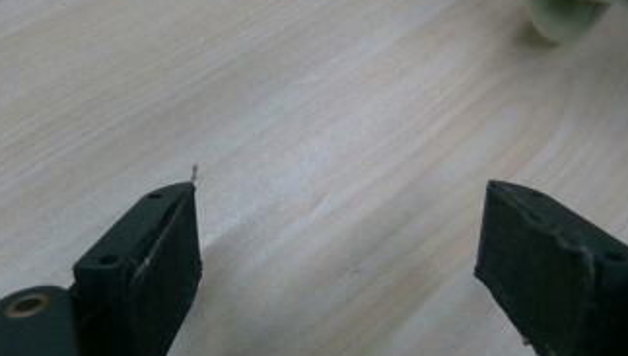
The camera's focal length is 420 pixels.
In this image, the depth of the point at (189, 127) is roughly 13.1 cm.
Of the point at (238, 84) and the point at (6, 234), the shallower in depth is the point at (6, 234).
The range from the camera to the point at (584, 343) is 6.3 cm.
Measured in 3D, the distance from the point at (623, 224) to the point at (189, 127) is 13.9 cm.
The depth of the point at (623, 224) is 13.2 cm.
